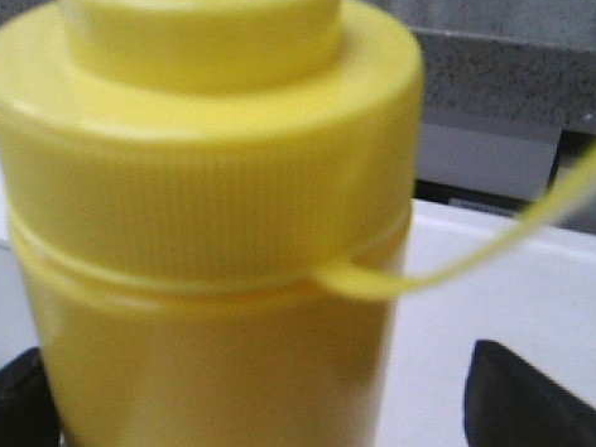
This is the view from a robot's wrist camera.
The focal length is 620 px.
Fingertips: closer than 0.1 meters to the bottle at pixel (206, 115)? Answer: Yes.
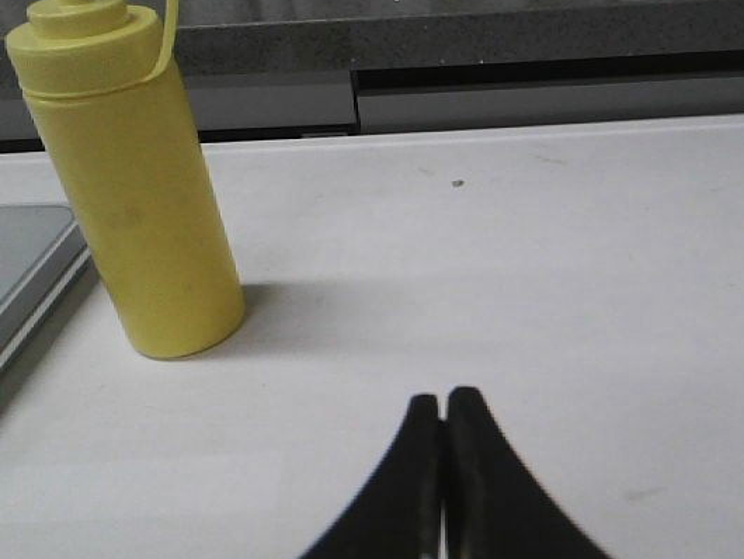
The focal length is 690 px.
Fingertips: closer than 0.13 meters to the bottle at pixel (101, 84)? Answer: No.
